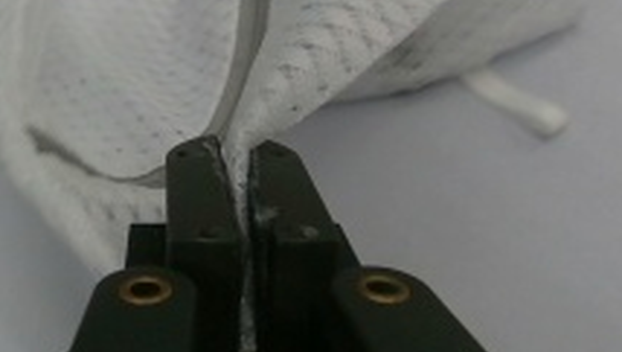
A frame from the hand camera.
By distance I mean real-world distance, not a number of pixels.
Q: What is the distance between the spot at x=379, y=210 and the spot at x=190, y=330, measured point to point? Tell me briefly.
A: approx 0.157 metres
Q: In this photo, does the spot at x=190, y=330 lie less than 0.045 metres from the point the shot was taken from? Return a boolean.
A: false
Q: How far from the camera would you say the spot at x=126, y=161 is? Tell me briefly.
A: 0.178 metres.
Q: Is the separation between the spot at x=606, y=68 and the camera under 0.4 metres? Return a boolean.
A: true
